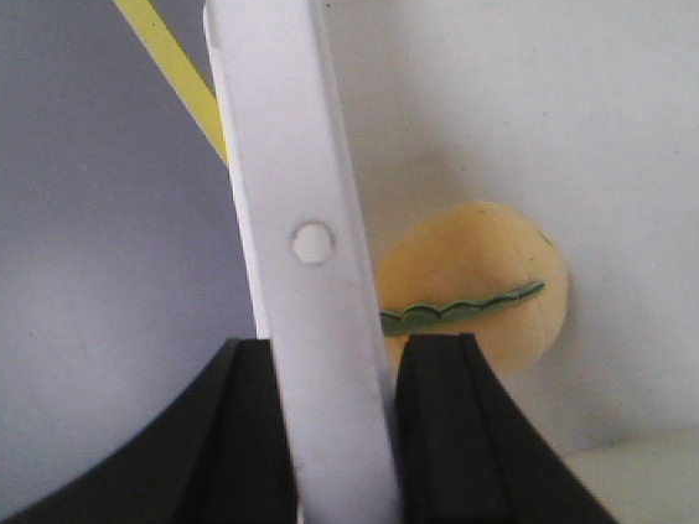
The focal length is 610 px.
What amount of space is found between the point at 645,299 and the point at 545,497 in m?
0.298

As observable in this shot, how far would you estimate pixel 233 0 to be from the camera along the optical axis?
0.092 metres

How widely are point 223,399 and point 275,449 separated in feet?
0.036

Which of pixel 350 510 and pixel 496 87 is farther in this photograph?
pixel 496 87

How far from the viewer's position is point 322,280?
90 millimetres

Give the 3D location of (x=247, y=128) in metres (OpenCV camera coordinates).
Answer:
(-0.016, -0.020, 0.092)

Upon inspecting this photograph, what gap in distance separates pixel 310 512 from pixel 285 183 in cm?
4.7

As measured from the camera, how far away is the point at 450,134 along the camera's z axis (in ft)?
1.089

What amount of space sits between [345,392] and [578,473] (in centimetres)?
25.5

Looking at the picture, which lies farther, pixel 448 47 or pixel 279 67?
pixel 448 47

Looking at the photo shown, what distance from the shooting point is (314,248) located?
0.294ft

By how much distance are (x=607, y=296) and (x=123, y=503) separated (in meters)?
0.312

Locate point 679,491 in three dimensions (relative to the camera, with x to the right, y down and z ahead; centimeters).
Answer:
(13.6, 9.4, 26.1)

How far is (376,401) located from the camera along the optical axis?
0.091 meters

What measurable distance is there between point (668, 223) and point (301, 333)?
0.317m

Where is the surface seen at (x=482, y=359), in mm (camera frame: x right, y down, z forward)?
(22, 16, 101)

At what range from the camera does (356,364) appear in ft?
0.299

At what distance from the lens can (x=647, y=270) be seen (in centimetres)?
34.0

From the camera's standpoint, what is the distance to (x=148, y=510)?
0.219 ft

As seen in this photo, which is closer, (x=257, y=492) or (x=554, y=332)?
(x=257, y=492)

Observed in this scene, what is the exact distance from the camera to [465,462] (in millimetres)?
78
